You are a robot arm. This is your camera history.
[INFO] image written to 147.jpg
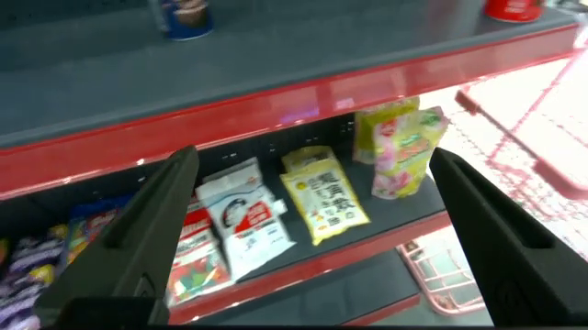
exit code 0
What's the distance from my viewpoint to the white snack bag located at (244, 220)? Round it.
0.62 m
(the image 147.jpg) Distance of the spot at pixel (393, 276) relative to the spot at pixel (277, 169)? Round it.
0.53 m
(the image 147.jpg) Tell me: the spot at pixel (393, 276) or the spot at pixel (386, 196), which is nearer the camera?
the spot at pixel (386, 196)
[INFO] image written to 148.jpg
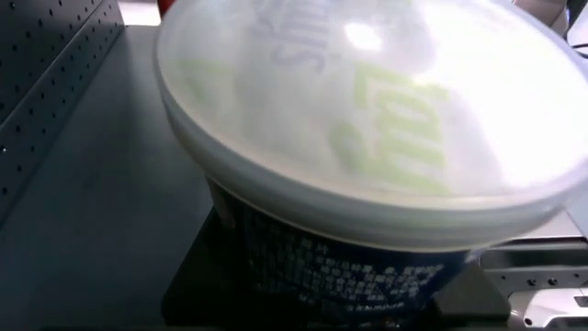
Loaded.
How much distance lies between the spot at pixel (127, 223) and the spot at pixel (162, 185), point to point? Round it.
0.04 m
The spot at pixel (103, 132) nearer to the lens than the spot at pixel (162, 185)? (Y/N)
N
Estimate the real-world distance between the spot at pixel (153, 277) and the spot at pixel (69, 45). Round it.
0.31 m
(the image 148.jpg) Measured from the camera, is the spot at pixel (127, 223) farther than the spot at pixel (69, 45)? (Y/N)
N
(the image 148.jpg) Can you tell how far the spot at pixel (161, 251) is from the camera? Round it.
0.23 m
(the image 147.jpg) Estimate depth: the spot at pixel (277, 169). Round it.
0.76 m
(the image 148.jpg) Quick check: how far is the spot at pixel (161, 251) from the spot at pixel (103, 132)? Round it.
0.17 m
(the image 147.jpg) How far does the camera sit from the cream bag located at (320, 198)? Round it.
0.67 m
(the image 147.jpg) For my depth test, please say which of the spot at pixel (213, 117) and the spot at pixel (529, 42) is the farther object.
the spot at pixel (529, 42)
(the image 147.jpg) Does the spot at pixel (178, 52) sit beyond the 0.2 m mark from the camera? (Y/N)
Y
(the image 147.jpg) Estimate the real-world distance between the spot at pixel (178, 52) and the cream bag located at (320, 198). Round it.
0.42 m
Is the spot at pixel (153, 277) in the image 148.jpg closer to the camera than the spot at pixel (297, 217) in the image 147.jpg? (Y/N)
Y
